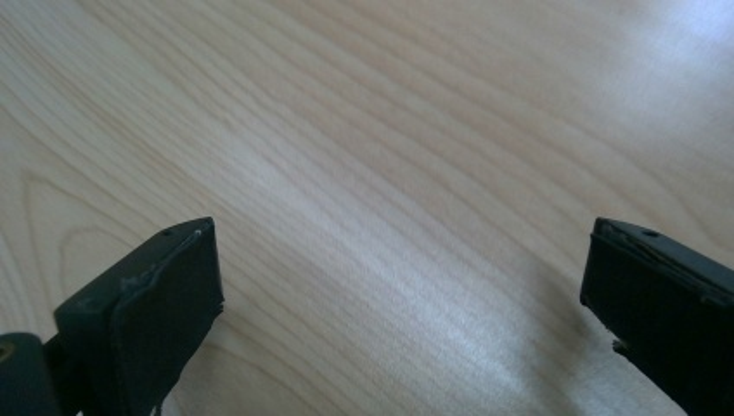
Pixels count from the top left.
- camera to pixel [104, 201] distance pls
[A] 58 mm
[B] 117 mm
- [B] 117 mm
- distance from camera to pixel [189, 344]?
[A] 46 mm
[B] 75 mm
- [B] 75 mm
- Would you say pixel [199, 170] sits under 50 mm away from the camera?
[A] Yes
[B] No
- [B] No
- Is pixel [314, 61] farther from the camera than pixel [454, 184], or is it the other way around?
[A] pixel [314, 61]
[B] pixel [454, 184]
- [A] pixel [314, 61]
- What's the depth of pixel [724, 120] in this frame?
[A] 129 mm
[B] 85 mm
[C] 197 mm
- [A] 129 mm
